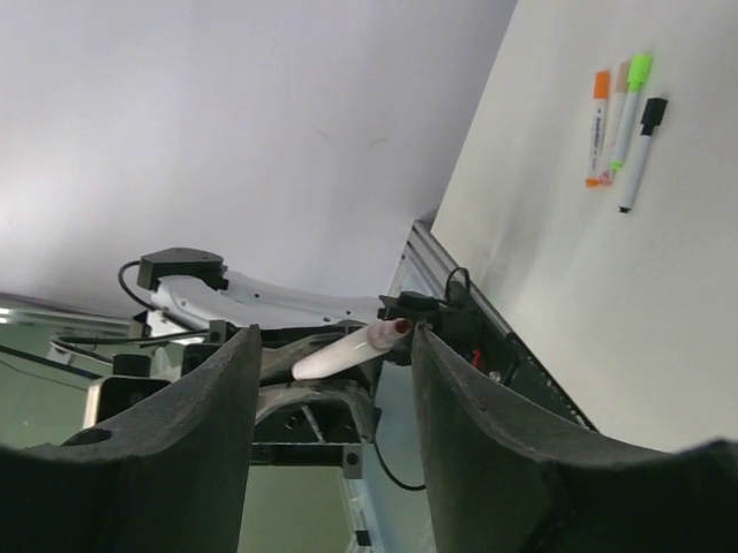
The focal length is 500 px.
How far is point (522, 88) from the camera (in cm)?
65.9
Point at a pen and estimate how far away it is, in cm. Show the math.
Pixel: (656, 104)
Endpoints: (623, 212), (658, 98)
Apparent size = √((658 - 623)² + (212 - 98)²) = 119 px
Real size ≈ 10.3 cm
Depth = focal length × real size / apparent size = 500 × 10.3 / 119 = 43.3 cm
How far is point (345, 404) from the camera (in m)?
0.238
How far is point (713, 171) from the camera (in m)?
0.388
